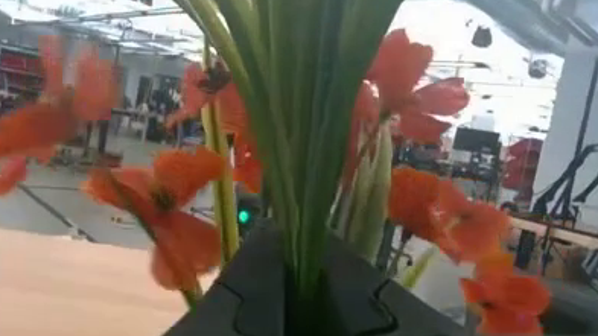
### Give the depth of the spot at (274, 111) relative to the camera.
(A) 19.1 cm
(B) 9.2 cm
B

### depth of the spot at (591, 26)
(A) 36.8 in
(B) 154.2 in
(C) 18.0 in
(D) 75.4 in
B

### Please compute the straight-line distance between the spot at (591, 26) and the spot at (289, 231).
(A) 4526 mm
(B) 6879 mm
A

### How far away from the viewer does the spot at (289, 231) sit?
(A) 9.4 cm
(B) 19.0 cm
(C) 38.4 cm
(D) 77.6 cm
A

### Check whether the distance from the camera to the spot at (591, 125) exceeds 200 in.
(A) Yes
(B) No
B

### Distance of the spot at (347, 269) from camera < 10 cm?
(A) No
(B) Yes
B

